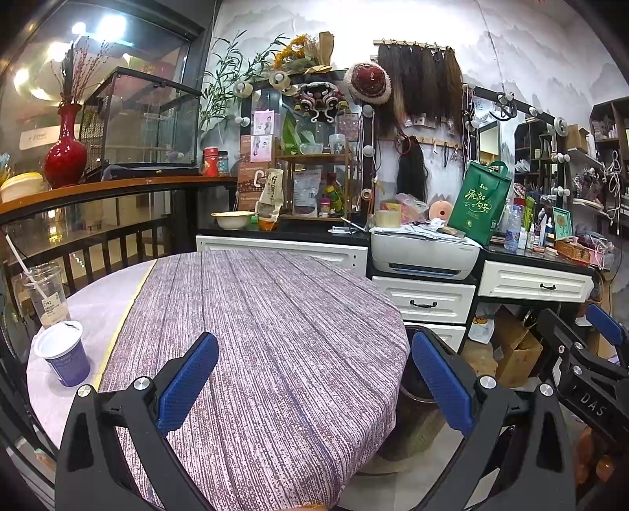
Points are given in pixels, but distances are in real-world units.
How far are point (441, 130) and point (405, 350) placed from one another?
46.88 inches

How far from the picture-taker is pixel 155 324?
33.7cm

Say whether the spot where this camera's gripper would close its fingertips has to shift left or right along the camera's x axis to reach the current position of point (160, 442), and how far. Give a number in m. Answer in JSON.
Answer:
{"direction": "left", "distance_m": 0.042}

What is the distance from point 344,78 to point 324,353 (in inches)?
47.50

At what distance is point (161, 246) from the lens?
1478mm

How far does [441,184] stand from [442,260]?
1.793 feet

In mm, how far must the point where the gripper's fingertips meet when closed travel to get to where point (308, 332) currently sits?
236

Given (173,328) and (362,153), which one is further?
(362,153)

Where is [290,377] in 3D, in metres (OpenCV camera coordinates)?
(-0.030, 0.133, 0.261)

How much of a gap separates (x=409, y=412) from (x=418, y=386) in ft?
0.919

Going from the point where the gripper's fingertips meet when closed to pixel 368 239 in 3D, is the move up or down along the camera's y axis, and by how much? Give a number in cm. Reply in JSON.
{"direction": "up", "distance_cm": 12.3}

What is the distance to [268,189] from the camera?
973 mm

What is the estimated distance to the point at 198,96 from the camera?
1.004 metres

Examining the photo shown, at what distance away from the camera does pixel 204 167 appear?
44.06 inches

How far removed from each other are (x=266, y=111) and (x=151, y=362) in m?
1.296

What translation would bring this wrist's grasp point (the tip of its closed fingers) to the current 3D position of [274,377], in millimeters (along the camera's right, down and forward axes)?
(-48, 99, 129)

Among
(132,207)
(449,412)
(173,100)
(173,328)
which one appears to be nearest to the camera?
(449,412)

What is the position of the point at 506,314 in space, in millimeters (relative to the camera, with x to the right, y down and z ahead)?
(1058, 279, 1014)

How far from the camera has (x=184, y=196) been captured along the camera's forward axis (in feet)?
4.563

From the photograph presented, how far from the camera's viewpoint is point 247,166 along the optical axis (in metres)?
1.167

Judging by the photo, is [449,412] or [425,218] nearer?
[449,412]

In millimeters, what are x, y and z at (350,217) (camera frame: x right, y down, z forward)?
(168, -224, 1135)

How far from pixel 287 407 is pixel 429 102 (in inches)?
52.58

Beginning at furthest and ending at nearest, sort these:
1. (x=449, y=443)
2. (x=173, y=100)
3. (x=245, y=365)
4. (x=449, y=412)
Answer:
(x=173, y=100), (x=449, y=443), (x=245, y=365), (x=449, y=412)

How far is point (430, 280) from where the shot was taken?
2.758 ft

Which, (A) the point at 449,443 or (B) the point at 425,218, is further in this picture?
(B) the point at 425,218

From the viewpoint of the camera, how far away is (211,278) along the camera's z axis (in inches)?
21.64
